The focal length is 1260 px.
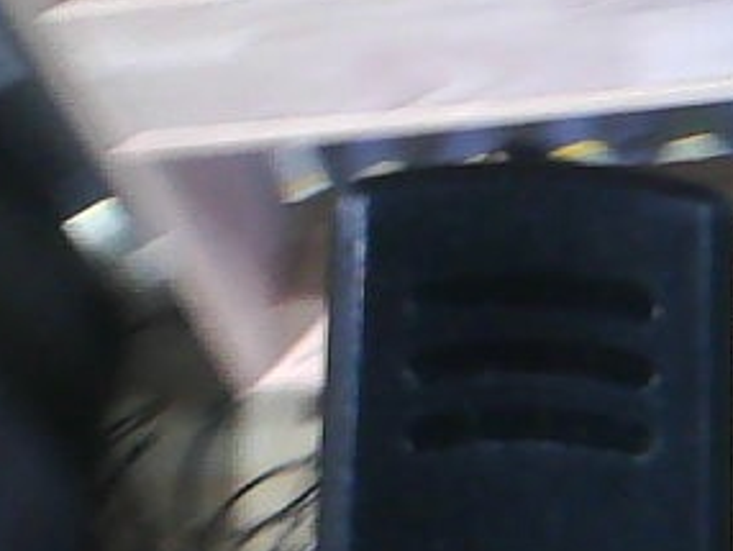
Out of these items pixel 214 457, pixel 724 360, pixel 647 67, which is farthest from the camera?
pixel 214 457

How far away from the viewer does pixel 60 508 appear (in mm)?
1253

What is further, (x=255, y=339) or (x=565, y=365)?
(x=255, y=339)

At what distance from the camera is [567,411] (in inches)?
3.79

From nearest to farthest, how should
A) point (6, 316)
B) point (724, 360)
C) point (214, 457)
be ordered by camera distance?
point (724, 360)
point (6, 316)
point (214, 457)

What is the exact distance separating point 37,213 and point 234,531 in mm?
387

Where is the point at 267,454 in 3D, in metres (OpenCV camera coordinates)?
(-0.110, 0.198, 1.398)

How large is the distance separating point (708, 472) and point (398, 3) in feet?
2.88

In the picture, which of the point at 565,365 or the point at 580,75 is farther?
the point at 580,75

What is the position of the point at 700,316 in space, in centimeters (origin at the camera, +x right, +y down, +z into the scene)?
(2.6, 0.3, 9.7)

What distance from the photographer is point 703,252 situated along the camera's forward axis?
0.323 feet

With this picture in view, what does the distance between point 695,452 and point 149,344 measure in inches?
58.42

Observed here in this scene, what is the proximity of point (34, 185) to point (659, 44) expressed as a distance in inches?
27.70

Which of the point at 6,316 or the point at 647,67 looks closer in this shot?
the point at 647,67

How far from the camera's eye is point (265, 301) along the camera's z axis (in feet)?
4.36

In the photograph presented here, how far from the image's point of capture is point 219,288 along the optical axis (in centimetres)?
122.7

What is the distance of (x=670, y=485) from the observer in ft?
0.31

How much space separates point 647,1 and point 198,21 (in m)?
0.34

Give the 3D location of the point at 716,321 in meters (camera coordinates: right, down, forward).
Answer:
(0.027, 0.004, 0.097)

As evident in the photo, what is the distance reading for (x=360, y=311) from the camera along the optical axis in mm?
98

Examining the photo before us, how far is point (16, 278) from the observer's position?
1.27 metres

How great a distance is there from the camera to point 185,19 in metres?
0.98
